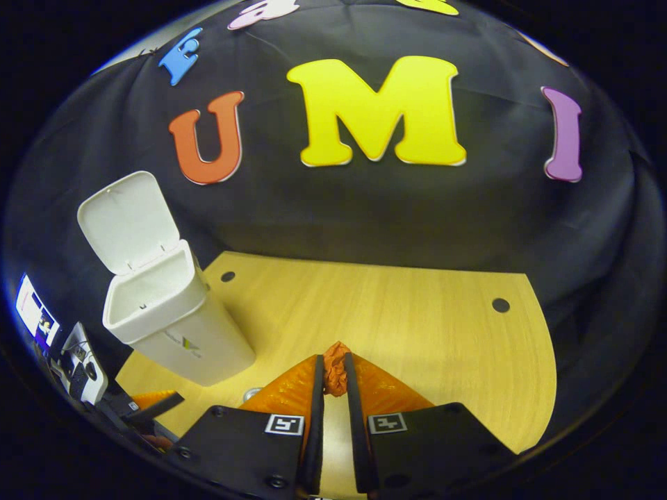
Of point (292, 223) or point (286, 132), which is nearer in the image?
point (286, 132)

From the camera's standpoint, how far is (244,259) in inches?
29.76

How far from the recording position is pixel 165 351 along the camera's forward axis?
24.2 cm

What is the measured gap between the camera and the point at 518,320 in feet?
1.306

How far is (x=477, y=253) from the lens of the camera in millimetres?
523

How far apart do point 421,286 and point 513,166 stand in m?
0.421

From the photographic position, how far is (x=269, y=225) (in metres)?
0.629

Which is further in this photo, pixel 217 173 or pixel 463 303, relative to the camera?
pixel 217 173

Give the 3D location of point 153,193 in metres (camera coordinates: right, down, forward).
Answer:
(-0.347, -0.128, 0.316)

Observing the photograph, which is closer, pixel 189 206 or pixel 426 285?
pixel 426 285

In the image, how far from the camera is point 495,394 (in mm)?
265

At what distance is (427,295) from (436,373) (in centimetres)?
23.5

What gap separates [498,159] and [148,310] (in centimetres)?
68.1

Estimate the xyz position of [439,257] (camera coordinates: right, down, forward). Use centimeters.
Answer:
(29.2, 2.1, 56.8)

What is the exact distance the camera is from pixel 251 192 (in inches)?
22.24

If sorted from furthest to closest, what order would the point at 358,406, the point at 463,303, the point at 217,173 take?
the point at 217,173, the point at 463,303, the point at 358,406

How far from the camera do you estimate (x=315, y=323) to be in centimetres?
50.3

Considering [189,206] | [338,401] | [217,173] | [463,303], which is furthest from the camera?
[189,206]

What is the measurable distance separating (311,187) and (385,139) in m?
0.217

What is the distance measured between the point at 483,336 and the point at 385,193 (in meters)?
0.441

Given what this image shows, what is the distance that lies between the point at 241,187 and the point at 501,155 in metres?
0.652

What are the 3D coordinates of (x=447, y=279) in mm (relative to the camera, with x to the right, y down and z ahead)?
(318, 92, 565)

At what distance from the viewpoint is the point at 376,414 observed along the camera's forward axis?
0.208ft
